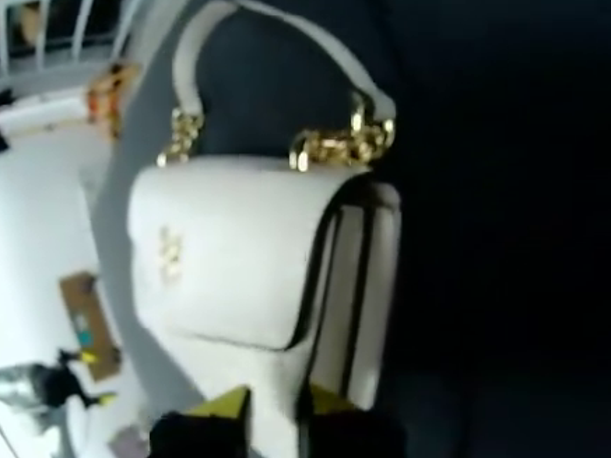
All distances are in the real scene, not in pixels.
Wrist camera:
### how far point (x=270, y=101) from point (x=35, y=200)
About 116.7in.

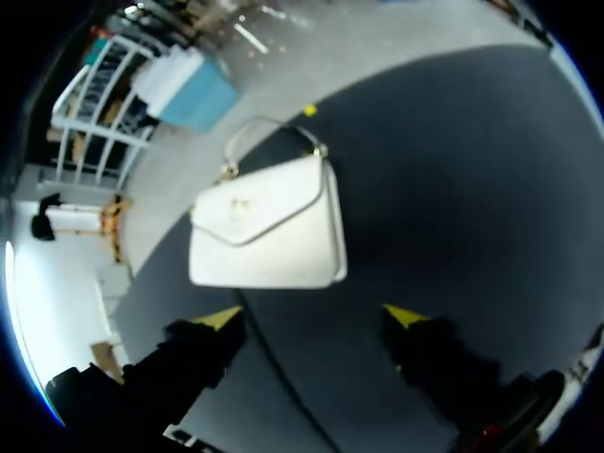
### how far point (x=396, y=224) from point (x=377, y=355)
About 6.3in.

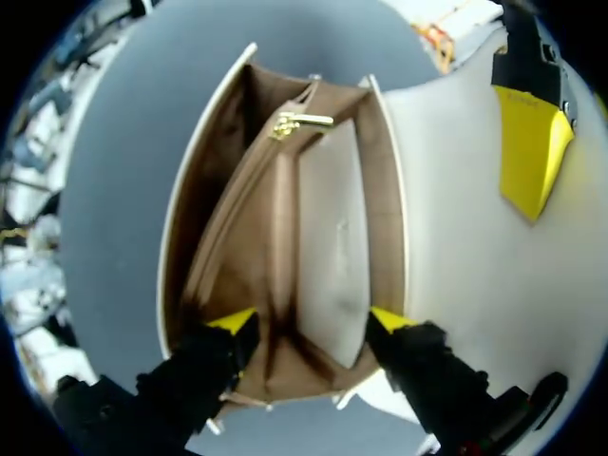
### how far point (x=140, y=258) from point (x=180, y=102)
About 6.5in.

